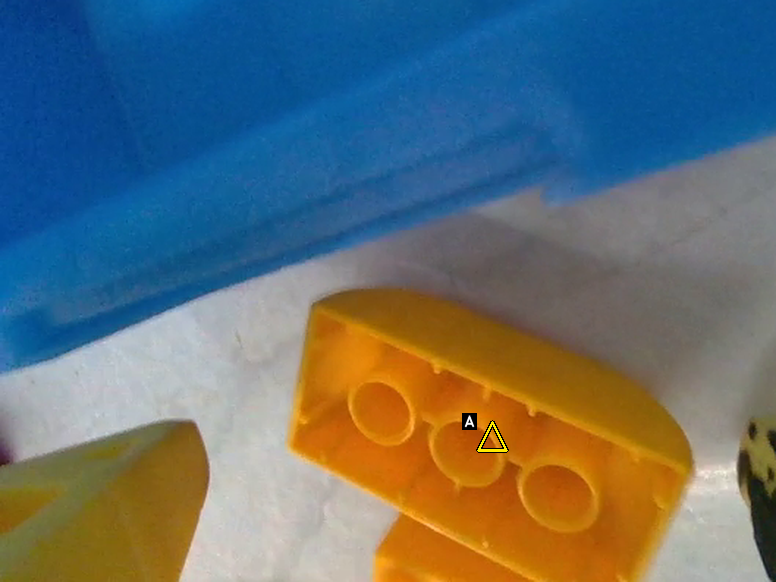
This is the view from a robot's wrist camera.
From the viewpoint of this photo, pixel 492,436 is 9.1 cm away.
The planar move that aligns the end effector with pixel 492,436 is 0.3 cm to the right and 0.3 cm up.
